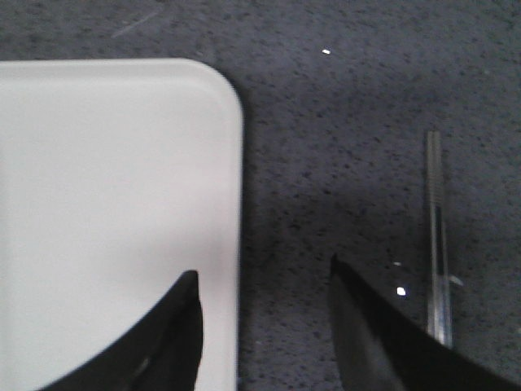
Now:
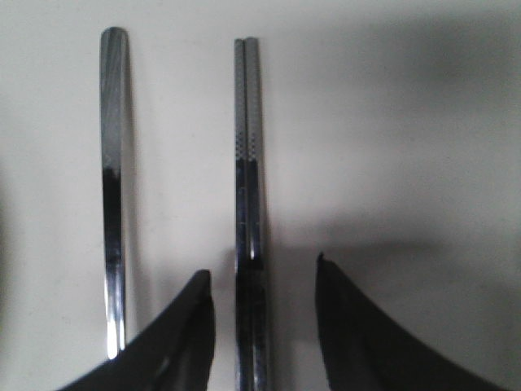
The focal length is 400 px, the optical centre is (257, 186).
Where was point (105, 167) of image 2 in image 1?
out of view
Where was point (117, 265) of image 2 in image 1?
out of view
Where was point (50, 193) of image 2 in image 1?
out of view
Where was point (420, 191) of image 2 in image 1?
[176, 234]
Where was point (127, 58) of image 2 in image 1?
out of view
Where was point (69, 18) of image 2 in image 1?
out of view
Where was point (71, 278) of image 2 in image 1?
out of view
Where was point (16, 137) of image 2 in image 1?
out of view
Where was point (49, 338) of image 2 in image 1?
out of view
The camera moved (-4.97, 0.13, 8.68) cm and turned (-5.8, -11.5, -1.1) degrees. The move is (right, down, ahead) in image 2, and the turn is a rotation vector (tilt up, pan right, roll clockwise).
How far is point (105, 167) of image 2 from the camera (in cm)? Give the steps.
In image 1: out of view, so can't triangulate
Estimated depth ≈ 14.0 cm
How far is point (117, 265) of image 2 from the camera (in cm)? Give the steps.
In image 1: out of view, so can't triangulate
Estimated depth ≈ 13.8 cm
